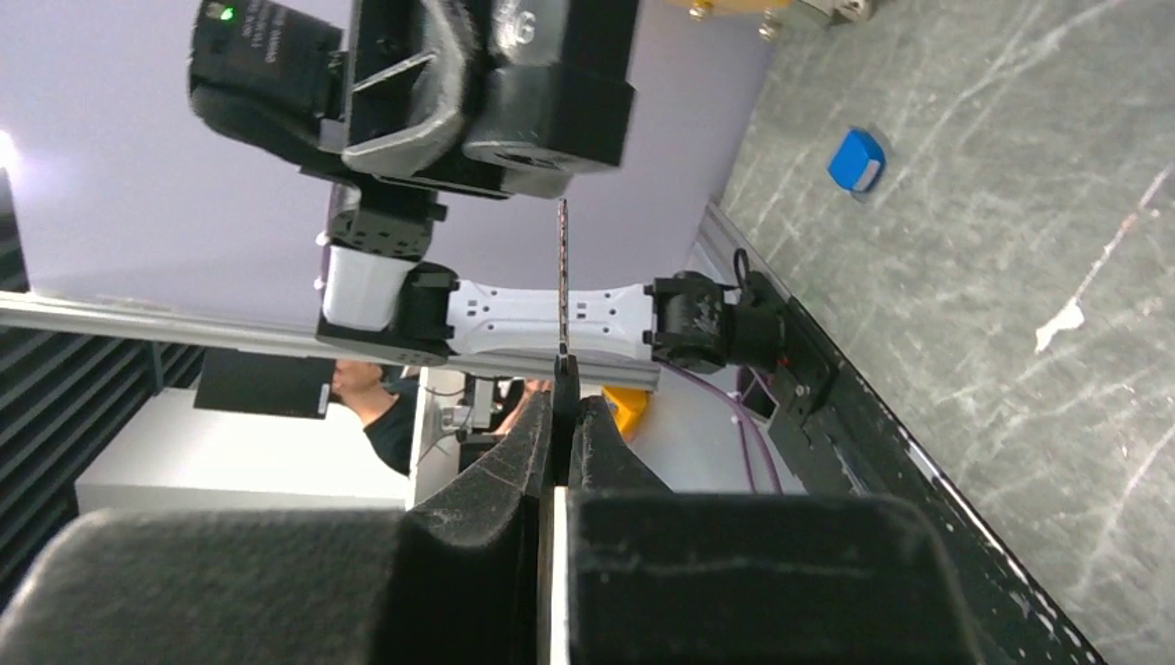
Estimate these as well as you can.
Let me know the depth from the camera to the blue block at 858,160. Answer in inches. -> Depth: 20.1 inches.
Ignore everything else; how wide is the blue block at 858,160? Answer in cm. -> About 4.5 centimeters, judging by the image.
